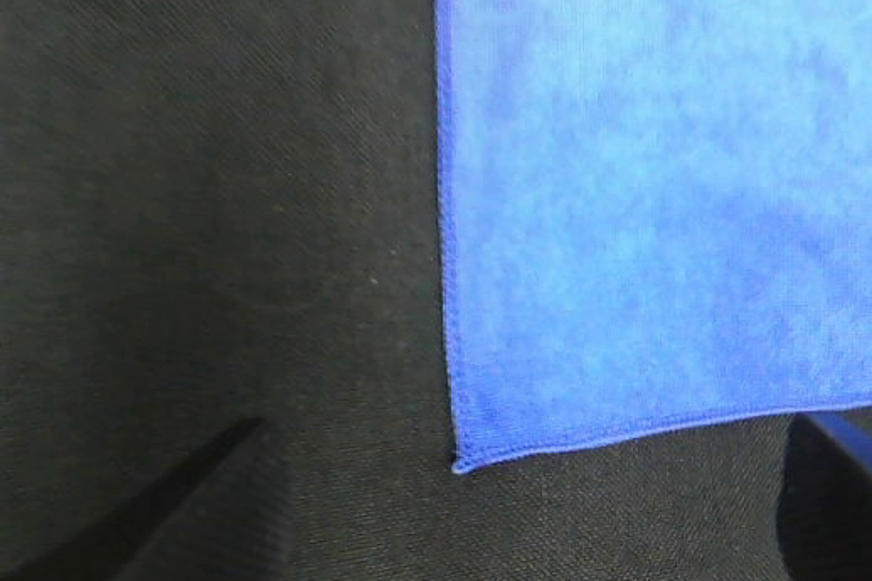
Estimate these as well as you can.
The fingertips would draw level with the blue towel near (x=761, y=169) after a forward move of 22.5 cm.
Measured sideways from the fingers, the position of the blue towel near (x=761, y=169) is 9.5 cm to the right.
